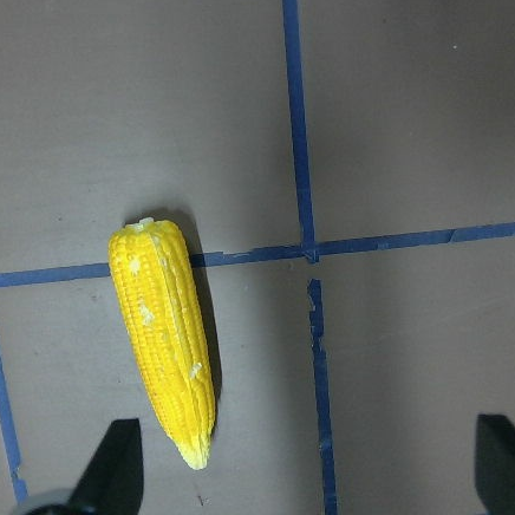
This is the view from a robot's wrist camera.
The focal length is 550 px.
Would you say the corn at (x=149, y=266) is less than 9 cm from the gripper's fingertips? no
